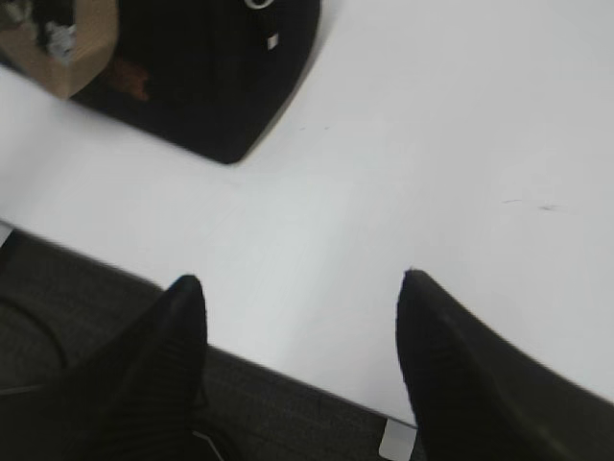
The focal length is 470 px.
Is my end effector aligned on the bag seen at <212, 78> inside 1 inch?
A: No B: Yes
A: No
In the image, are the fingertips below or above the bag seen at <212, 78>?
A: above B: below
B: below
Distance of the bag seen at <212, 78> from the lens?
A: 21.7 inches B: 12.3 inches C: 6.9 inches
B: 12.3 inches
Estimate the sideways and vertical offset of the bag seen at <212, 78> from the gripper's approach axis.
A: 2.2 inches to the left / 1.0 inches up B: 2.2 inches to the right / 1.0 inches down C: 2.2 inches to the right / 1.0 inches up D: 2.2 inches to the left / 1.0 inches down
A: 2.2 inches to the left / 1.0 inches up
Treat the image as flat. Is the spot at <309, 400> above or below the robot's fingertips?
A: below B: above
A: below
